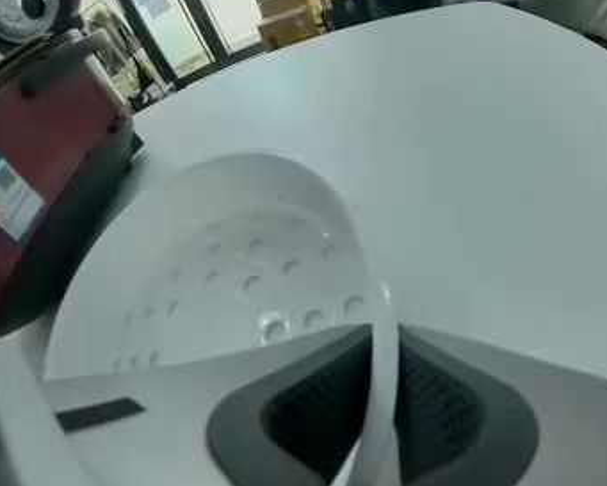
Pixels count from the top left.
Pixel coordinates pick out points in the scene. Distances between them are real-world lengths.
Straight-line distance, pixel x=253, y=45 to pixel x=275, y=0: 2.8 ft.
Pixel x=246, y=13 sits 8.5 ft from the camera.
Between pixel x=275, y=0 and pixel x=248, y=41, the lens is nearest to pixel x=275, y=0.
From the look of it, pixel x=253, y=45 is 9.6 ft from the camera.
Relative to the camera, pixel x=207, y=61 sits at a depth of 10.1 ft.
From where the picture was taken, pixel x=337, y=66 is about 1.0 ft away.
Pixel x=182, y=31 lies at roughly 9.0 ft from the camera.
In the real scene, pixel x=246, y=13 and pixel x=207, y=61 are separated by 2.7 ft, point to point.
